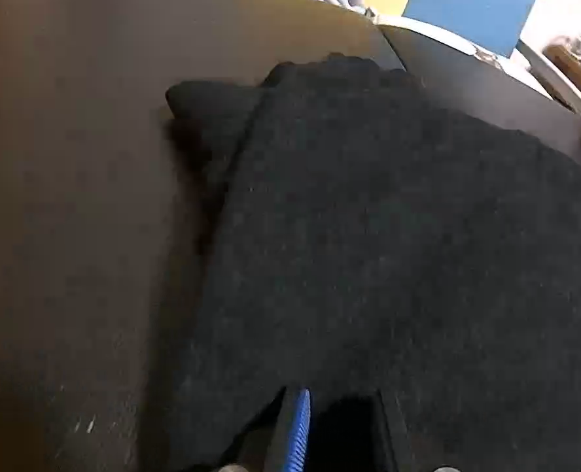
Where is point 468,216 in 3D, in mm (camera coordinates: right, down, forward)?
(93, -12, 198)

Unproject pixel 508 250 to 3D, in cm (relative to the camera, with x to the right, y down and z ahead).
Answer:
(11.5, 0.5, 19.1)

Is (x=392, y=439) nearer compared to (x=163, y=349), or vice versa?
(x=392, y=439)

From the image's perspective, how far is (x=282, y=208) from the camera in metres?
0.169

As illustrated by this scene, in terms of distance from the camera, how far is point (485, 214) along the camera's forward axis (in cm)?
20.2

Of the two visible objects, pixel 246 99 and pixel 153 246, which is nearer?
pixel 153 246

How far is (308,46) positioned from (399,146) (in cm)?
18.1

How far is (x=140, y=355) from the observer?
13.5 cm

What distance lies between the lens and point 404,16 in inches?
35.70

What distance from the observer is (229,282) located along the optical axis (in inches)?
5.74

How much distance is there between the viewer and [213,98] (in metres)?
0.206

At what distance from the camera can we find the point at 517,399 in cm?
13.8

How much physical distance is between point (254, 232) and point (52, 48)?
25.4 centimetres

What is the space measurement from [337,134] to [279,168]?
0.150 ft

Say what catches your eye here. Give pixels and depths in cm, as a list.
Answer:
- black knit garment (414, 242): 17.7 cm

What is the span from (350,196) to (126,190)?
107 mm

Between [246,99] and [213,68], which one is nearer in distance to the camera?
[246,99]

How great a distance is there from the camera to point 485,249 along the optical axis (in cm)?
18.6
